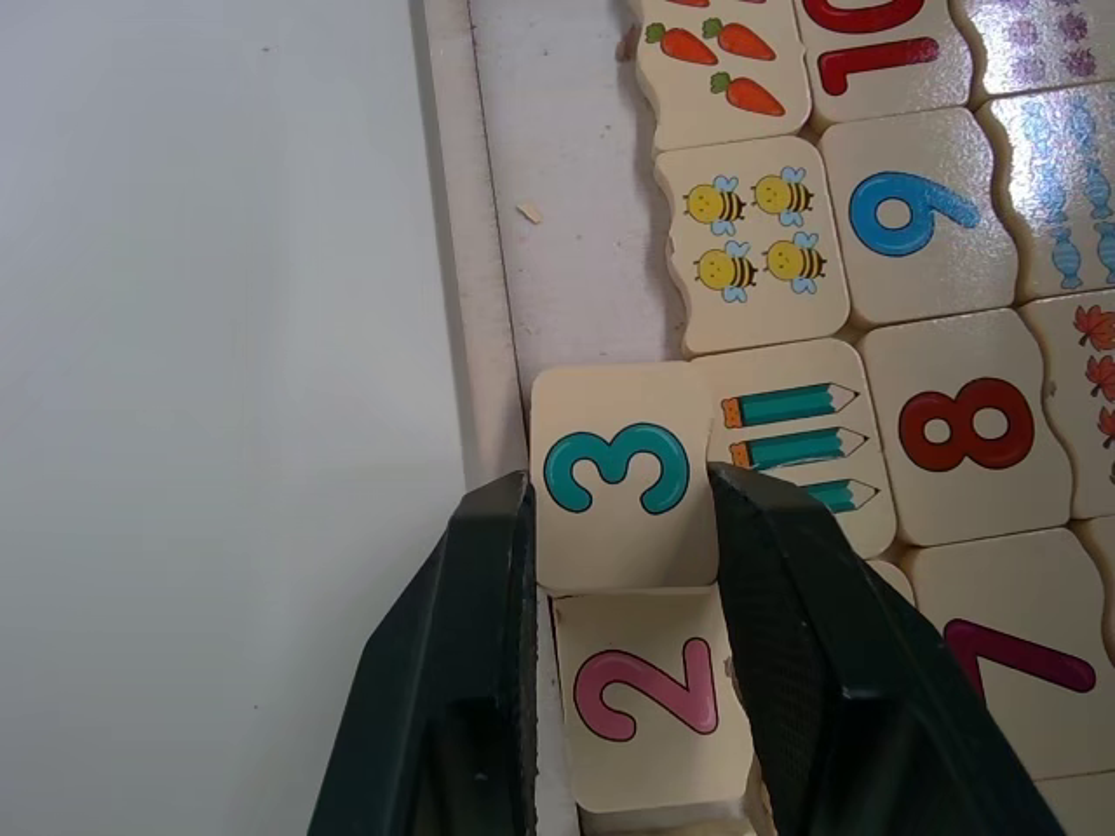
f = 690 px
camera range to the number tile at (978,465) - 10.8 cm
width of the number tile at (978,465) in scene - 2.6 cm
